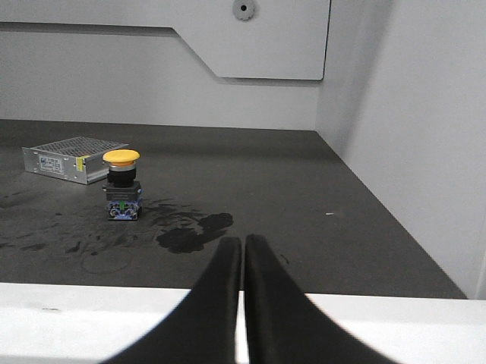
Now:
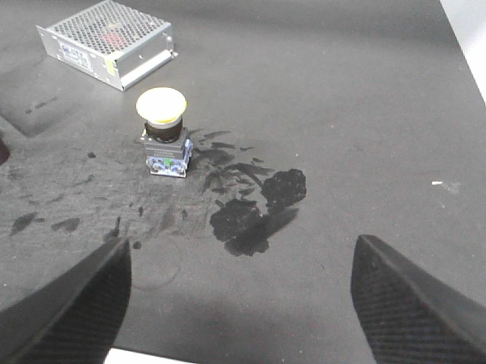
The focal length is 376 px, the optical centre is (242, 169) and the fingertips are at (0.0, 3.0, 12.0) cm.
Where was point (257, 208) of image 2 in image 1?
[195, 231]
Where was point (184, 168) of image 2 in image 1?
[136, 211]
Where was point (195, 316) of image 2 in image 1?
[142, 283]
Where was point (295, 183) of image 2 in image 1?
[224, 219]
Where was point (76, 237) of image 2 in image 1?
[42, 252]
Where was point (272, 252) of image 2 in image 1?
[206, 250]
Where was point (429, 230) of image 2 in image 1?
[326, 234]
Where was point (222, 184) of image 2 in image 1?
[166, 222]
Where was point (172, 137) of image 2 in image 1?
[128, 182]
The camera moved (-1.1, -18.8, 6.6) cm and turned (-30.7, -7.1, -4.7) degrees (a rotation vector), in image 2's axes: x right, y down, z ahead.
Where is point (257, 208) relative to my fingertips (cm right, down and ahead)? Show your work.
Same point in image 1: (195, 231)
Lens distortion: small
With the camera's turn undone = (195, 231) rotated by (30.7, 7.1, 4.7) degrees = (245, 20)
Parallax in y = 20 − 208 = -188 px
Pixels from centre = 20 − 169 = -149 px
Depth = (focal length × move down − pixels from centre × move ahead) / parallax = (376 × (-18.8) − (-149) × 6.6) / (-188) = (-7068.8 − (-983.4)) / (-188) = -6085.4 / (-188) = 32.4 cm
Right of the camera = (x − centre x) × depth / focal length = (257 − 242) × 32.4 / 376 = 1.3 cm
Down from the camera = (y − centre y) × depth / focal length = (208 − 169) × 32.4 / 376 = 3.4 cm
Offset = (right, down, depth) − fingertips = (1.3, 3.4, 32.4) − (0.0, 3.0, 12.0) = (1.3, 0.4, 20.4) cm
Would the fingertips close on that exact spot? no
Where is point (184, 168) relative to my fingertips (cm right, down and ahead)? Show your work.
Same point in image 1: (136, 211)
Lens distortion: small
With the camera's turn undone = (136, 211) rotated by (30.7, 7.1, 4.7) degrees = (184, -7)
Parallax in y = -7 − 168 = -175 px
Pixels from centre = -7 − 169 = -176 px
Depth = (focal length × move down − pixels from centre × move ahead) / parallax = (376 × (-18.8) − (-176) × 6.6) / (-175) = (-7068.8 − (-1161.6)) / (-175) = -5907.2 / (-175) = 33.8 cm
Right of the camera = (x − centre x) × depth / focal length = (184 − 242) × 33.8 / 376 = -5.2 cm
Down from the camera = (y − centre y) × depth / focal length = (168 − 169) × 33.8 / 376 = -0.1 cm
Offset = (right, down, depth) − fingertips = (-5.2, -0.1, 33.8) − (0.0, 3.0, 12.0) = (-5.2, -3.1, 21.8) cm
Would the fingertips close on that exact spot? no
